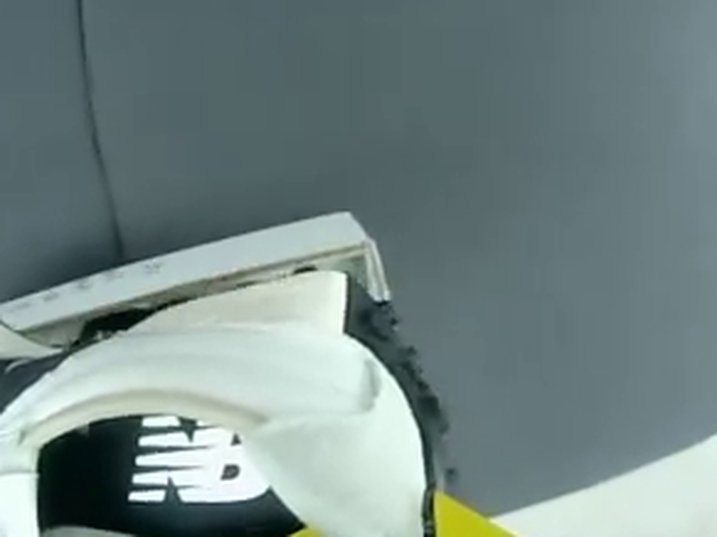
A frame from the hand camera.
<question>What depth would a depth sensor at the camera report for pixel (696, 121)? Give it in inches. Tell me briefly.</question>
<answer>The camera is 14.9 inches from pixel (696, 121).</answer>
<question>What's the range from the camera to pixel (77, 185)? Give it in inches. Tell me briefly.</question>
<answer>Maybe 13.2 inches.</answer>
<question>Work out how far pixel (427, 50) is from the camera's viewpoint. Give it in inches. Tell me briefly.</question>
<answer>I'd say 13.5 inches.</answer>
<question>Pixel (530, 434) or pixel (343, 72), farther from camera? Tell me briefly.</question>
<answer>Pixel (530, 434) lies farther out.</answer>
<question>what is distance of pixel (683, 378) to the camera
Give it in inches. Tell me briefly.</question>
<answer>It's about 17.6 inches away.</answer>
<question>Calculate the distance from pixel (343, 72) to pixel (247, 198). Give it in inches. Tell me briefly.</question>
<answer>4.3 inches or so.</answer>
